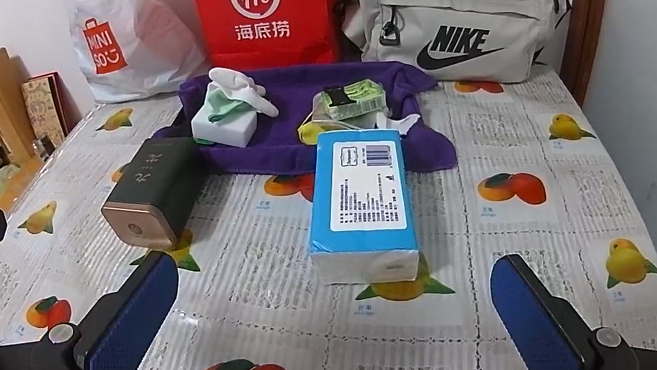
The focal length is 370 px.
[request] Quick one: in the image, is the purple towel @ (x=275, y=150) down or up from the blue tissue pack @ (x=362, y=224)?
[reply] up
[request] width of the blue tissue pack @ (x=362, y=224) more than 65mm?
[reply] yes
